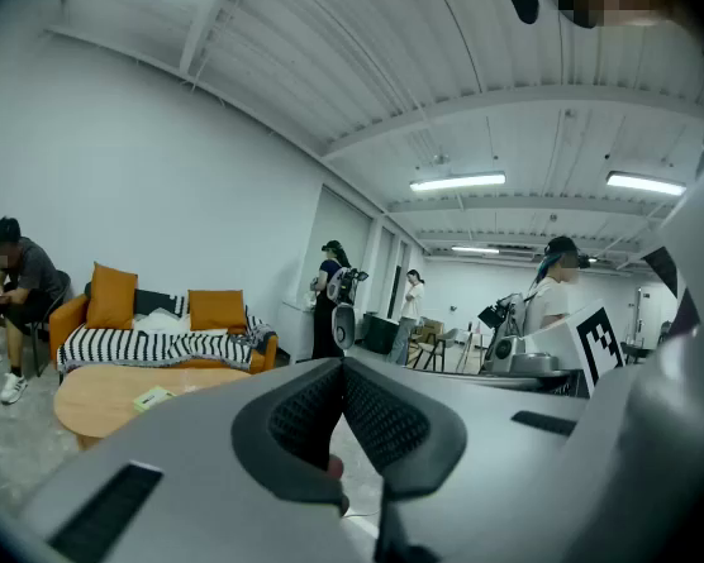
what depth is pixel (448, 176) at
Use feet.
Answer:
Approx. 6.5 feet
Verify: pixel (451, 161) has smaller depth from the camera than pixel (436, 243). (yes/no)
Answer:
Yes
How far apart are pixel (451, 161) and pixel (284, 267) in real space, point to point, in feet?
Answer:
Approx. 8.7 feet
